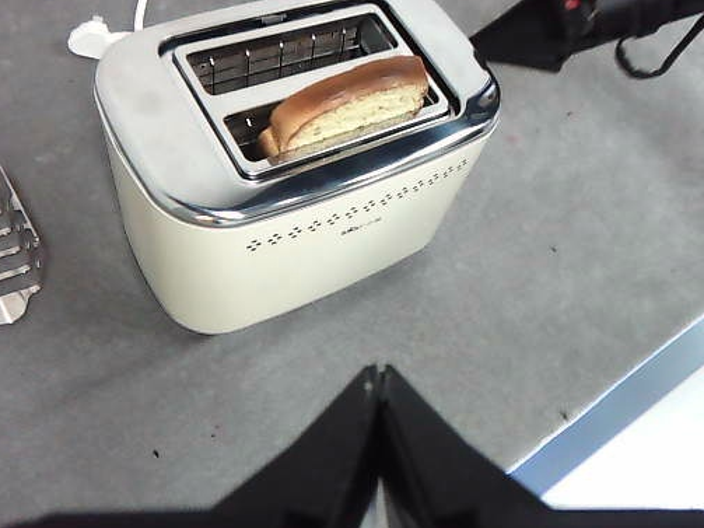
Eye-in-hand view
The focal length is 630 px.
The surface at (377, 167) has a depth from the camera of 374 mm.
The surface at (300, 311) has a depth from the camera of 522 mm.
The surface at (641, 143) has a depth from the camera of 696 mm.
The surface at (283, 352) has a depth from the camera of 502 mm.
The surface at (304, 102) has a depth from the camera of 350 mm.
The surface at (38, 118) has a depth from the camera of 564 mm.
